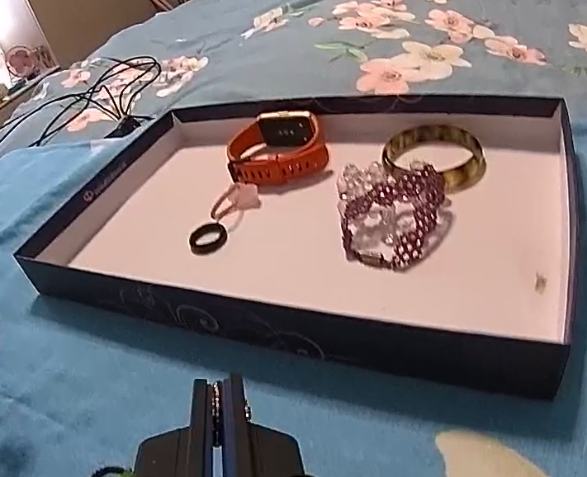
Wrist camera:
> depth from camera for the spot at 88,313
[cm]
Around 26.9 cm
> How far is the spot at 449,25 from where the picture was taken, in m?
Around 0.720 m
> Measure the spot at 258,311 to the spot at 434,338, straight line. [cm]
Around 7.1 cm
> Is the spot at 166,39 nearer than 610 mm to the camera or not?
No
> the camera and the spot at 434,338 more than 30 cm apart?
No
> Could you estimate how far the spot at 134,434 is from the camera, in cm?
Around 19.6 cm
